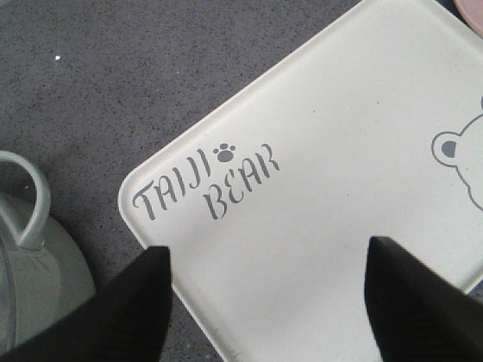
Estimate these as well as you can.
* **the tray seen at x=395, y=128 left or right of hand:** Right
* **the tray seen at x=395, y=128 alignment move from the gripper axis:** 12.8 centimeters to the right, 4.9 centimeters down
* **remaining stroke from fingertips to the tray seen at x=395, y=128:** 28.7 centimeters
